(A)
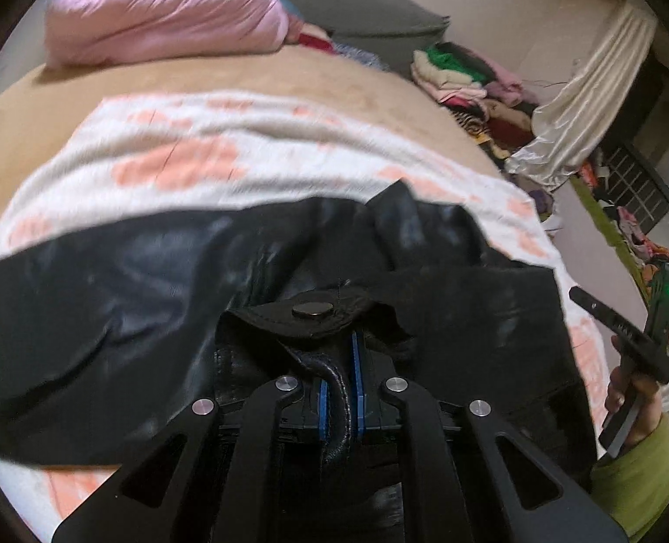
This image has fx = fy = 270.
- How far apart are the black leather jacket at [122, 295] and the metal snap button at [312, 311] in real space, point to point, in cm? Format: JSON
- {"value_cm": 11.5}
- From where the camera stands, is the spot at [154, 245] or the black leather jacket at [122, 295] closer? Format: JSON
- {"value": "black leather jacket at [122, 295]"}
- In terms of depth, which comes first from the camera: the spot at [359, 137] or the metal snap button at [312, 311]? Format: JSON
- {"value": "metal snap button at [312, 311]"}
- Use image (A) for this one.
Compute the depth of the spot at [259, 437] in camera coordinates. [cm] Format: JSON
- {"value_cm": 5.6}
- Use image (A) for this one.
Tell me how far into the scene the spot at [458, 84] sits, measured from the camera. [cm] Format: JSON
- {"value_cm": 114.2}
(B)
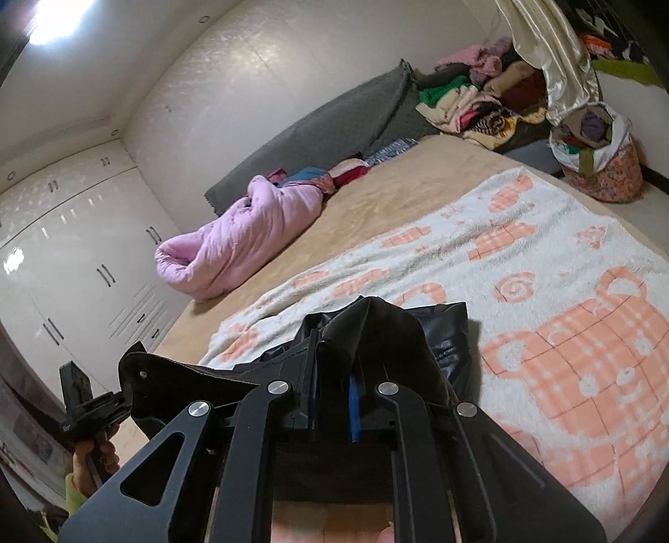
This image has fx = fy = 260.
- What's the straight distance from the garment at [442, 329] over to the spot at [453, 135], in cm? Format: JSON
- {"value_cm": 150.3}
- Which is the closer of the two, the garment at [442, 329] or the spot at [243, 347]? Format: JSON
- {"value": "garment at [442, 329]"}
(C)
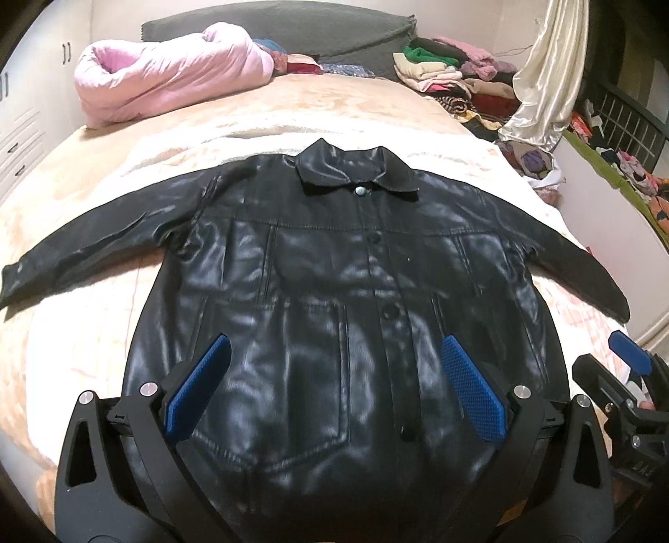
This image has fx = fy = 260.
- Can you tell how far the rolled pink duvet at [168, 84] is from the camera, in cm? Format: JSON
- {"value_cm": 59.5}
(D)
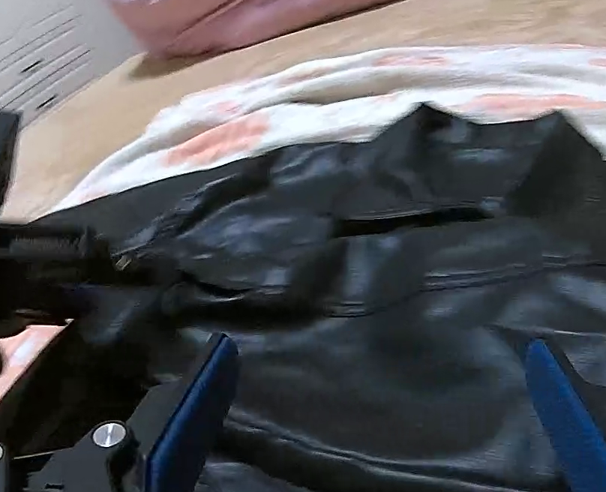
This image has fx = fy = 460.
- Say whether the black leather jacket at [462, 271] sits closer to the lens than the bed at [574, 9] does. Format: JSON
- {"value": true}
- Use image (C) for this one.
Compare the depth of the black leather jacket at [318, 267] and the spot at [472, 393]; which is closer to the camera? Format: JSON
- {"value": "spot at [472, 393]"}
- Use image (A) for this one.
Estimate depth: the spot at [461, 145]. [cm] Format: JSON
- {"value_cm": 75.0}
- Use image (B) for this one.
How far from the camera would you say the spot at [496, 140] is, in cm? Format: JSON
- {"value_cm": 106.0}
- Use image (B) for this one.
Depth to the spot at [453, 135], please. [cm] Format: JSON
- {"value_cm": 130.1}
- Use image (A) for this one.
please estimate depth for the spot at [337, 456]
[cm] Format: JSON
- {"value_cm": 7.5}
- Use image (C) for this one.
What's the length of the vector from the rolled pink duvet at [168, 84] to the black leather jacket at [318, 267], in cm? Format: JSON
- {"value_cm": 92.8}
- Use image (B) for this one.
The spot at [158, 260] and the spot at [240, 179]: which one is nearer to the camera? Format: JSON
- {"value": "spot at [158, 260]"}
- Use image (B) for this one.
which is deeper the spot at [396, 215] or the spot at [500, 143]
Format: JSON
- {"value": "spot at [500, 143]"}
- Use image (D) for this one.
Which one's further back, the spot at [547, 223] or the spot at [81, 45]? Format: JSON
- {"value": "spot at [81, 45]"}
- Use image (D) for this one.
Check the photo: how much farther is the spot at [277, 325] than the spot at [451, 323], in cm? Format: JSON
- {"value_cm": 3.6}
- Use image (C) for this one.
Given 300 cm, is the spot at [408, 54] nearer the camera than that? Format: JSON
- {"value": true}
